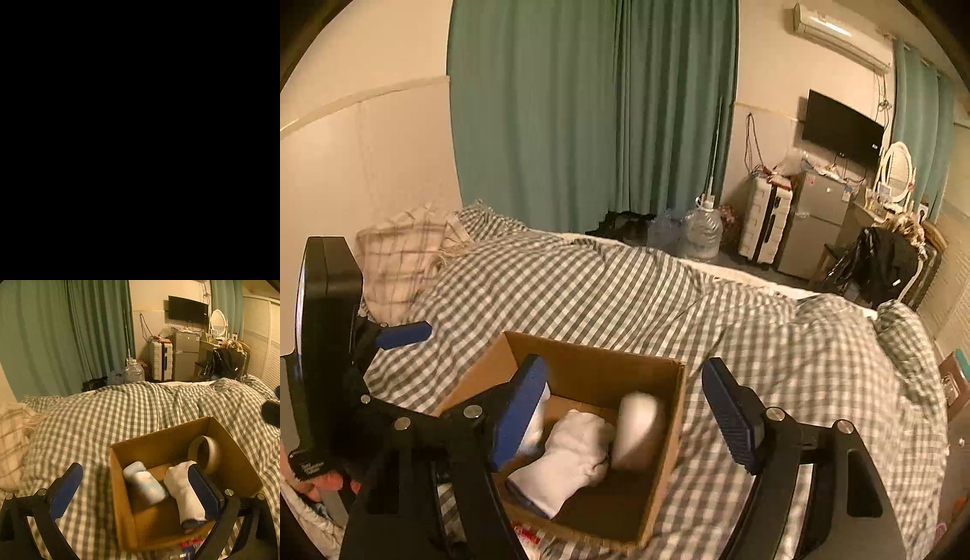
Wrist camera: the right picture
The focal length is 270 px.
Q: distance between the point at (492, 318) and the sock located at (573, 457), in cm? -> 24.2 cm
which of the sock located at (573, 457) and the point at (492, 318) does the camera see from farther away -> the point at (492, 318)
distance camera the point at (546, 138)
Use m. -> 1.209 m
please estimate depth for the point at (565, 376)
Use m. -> 0.306 m
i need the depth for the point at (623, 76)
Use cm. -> 163.2 cm
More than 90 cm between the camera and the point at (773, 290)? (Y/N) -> N
